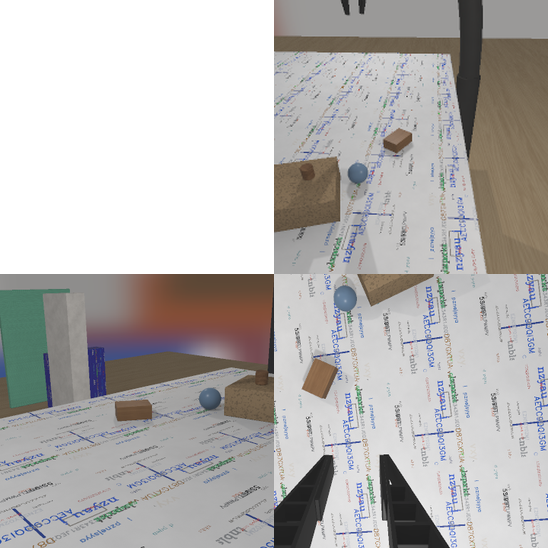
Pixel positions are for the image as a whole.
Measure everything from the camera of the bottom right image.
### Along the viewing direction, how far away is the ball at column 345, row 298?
approx. 37 cm

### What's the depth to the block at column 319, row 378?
approx. 38 cm

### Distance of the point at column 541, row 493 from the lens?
approx. 45 cm

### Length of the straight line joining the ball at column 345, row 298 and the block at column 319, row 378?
approx. 15 cm

